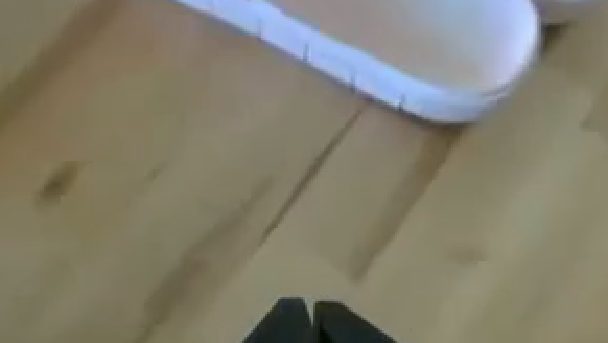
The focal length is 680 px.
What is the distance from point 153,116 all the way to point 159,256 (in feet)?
0.22

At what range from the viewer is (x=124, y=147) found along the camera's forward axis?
29.8 centimetres

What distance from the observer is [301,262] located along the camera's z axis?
29.3cm

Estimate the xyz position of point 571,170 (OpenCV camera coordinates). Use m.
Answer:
(0.129, 0.000, 0.340)

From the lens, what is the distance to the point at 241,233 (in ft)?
0.96

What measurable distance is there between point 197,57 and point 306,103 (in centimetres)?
5.6

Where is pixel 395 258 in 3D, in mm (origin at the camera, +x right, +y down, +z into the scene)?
(40, 39, 303)

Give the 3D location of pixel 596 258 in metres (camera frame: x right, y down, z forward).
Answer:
(0.135, 0.041, 0.324)

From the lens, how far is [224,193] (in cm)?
29.9

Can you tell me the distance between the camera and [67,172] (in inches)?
11.33

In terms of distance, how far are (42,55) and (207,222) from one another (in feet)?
0.36

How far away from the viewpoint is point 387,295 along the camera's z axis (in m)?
0.29

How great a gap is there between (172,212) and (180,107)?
5.1 centimetres

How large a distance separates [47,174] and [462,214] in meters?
0.19

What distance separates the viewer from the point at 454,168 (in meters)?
0.33

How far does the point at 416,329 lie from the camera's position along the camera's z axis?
292 millimetres

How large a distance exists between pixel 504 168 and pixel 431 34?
7.3 centimetres

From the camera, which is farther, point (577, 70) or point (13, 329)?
point (577, 70)

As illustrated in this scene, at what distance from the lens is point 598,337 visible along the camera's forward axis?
0.31 metres
